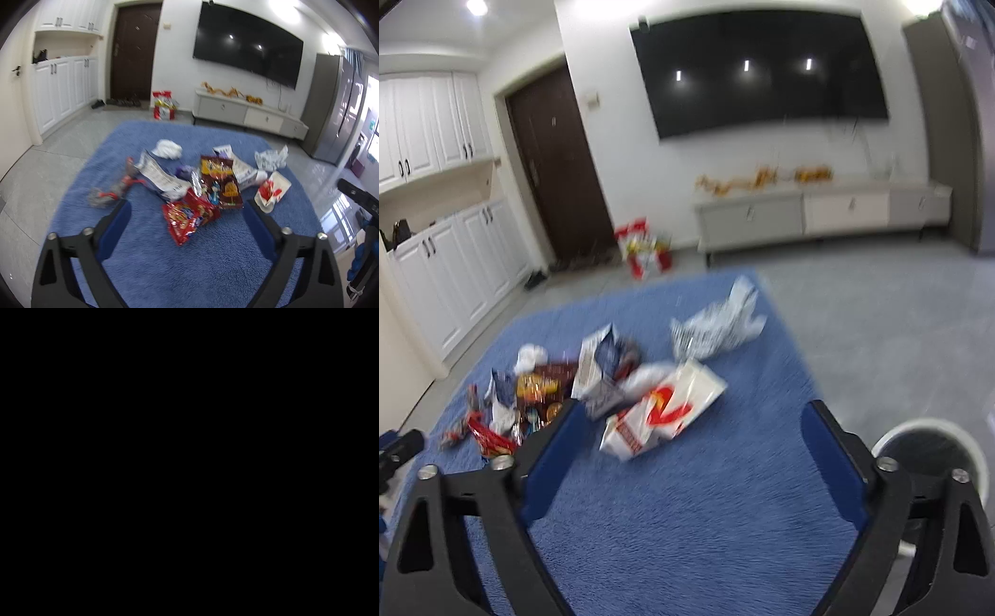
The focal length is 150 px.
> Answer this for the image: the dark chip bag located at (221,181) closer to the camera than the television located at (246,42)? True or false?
true
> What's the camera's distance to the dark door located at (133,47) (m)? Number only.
1.81
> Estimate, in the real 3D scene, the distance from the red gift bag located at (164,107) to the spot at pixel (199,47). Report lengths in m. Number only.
0.88
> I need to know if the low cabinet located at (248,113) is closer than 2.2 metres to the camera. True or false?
true
